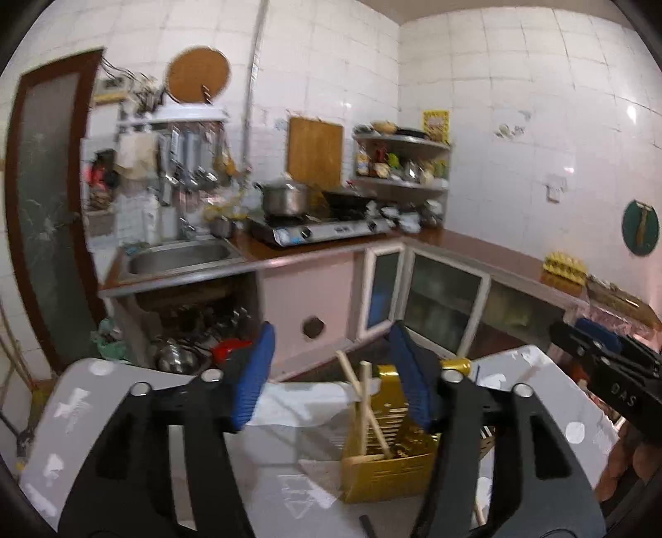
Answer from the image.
1. what is distance of the spot at (529, 231) to the camera
Give it in m.
approx. 1.31 metres
2. Estimate depth: the spot at (408, 145). Give it in m.
approx. 1.72 metres
3. Please estimate how far the spot at (181, 183) lies from the spot at (529, 231). Give it in m.
approx. 2.05 metres
4. Does the spot at (263, 105) appear closer to the camera than the spot at (193, 351) in this picture?
no
5. What distance is the spot at (181, 183) from the camera at? Give it in m.
approx. 1.03 metres
6. Guess how far the spot at (474, 248) is from the lens. Give it in m.
approx. 1.35 metres
7. The spot at (259, 113) is how far from the camera? Give it in m.
approx. 1.26 metres
